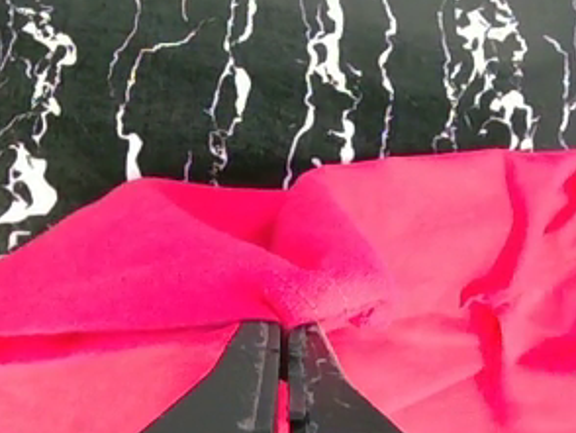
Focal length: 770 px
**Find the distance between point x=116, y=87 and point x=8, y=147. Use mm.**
Around 67 mm.

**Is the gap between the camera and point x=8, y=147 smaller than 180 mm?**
No.

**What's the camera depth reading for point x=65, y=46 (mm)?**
Around 418 mm.

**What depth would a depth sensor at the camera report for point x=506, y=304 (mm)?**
Around 456 mm.

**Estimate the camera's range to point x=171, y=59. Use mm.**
Around 435 mm.

